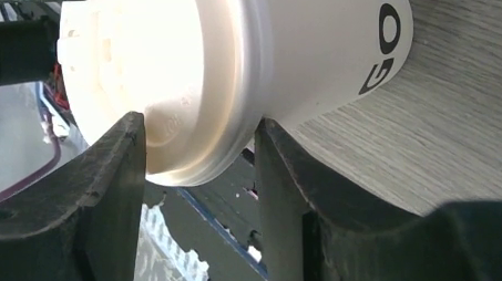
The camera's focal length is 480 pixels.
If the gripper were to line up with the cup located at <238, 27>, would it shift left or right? right
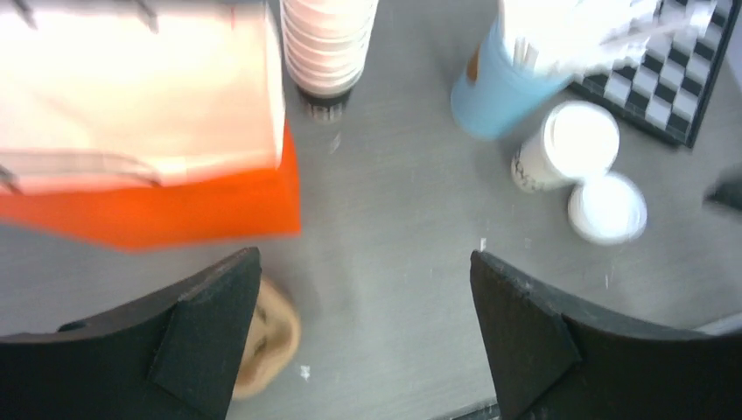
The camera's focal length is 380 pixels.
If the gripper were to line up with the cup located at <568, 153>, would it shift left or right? right
